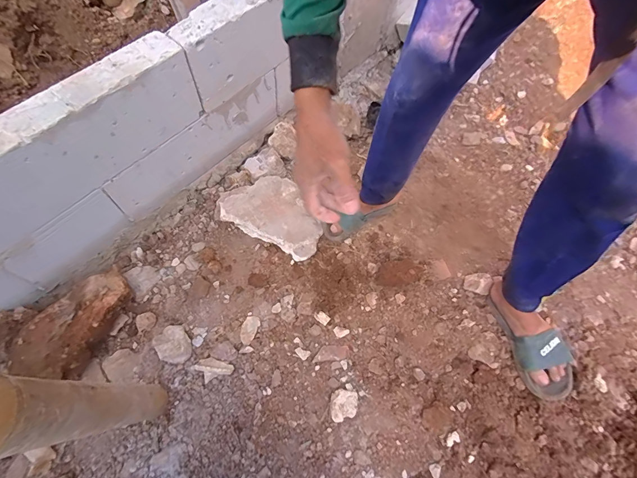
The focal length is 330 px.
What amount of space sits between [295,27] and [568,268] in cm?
68.6

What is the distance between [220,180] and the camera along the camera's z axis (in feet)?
3.509

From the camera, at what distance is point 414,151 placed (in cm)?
76.5

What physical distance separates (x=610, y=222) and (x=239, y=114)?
0.909 metres

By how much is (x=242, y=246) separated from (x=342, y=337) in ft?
1.316

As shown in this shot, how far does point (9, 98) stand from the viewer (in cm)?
90.8

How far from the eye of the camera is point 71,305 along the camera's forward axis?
0.793 m

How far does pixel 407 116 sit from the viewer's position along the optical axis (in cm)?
65.5

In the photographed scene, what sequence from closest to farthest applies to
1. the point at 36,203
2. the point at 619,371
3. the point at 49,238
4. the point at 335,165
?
the point at 335,165 < the point at 36,203 < the point at 49,238 < the point at 619,371

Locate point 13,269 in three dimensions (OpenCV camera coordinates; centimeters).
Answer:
(-70.2, 7.1, 71.2)

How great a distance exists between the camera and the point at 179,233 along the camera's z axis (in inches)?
39.34

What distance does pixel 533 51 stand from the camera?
1.533 metres

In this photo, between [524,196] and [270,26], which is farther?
[524,196]

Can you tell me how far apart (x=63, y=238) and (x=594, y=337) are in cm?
135.3

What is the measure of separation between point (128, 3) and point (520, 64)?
1612 millimetres

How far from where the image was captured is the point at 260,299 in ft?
3.022

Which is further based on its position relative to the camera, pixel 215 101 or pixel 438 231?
pixel 438 231

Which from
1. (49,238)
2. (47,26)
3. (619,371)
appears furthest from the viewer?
(47,26)

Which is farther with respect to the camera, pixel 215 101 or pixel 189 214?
pixel 189 214

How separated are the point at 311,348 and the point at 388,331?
0.665 ft

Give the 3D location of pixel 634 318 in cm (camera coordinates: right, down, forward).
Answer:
(83.6, 21.1, 93.6)

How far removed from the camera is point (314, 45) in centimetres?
35.3

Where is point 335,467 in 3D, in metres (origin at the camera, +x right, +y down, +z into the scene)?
(0.032, 0.460, 0.675)
